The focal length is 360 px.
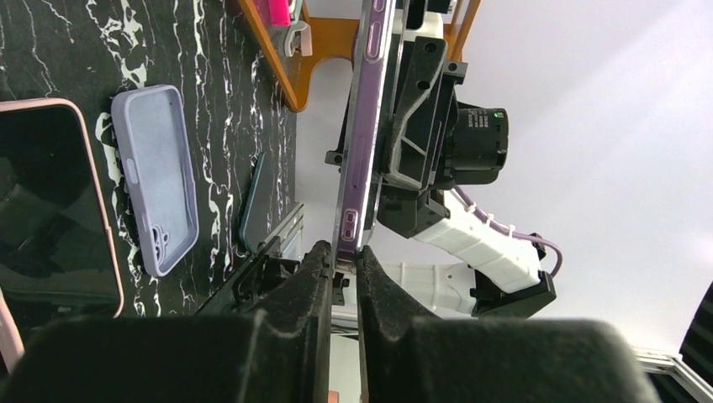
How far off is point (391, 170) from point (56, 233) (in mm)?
190

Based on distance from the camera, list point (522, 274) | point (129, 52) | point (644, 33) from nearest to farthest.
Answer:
point (129, 52)
point (522, 274)
point (644, 33)

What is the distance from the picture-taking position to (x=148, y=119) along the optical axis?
0.926ft

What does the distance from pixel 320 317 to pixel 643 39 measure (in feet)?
2.832

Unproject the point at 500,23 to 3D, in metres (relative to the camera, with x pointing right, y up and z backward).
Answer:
(0.289, 0.349, -0.690)

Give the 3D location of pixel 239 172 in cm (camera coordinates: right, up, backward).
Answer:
(-14.7, 4.3, -48.1)

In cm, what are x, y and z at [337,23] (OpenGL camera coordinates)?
(-2.3, 33.1, -66.0)

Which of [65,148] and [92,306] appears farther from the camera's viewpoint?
[92,306]

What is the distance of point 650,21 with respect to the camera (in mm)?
648

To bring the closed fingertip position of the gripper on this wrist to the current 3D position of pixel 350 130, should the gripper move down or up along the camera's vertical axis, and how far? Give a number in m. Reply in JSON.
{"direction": "up", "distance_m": 0.043}

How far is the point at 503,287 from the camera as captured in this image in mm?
470

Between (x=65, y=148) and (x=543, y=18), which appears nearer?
(x=65, y=148)

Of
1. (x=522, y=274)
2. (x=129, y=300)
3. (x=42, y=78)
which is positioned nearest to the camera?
(x=42, y=78)

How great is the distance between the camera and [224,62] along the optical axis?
0.408m

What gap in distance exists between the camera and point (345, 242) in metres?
0.128

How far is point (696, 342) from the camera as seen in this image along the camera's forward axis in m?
2.477

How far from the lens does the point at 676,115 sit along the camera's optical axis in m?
0.690

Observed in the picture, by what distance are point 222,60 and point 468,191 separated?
0.573 m

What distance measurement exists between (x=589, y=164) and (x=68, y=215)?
2.795 ft

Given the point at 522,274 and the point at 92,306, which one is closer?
the point at 92,306

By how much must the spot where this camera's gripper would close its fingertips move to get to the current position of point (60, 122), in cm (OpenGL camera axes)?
(-15.7, 6.3, -4.8)

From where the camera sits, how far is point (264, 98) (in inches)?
21.69

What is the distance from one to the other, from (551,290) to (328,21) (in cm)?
57.1

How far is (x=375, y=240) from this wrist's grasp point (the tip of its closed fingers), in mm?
719

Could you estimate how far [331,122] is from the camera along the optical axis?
788 mm

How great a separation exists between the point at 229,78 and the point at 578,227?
76.2 centimetres

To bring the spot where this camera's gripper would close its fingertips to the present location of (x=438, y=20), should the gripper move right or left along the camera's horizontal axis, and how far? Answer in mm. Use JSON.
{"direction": "right", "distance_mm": 66}
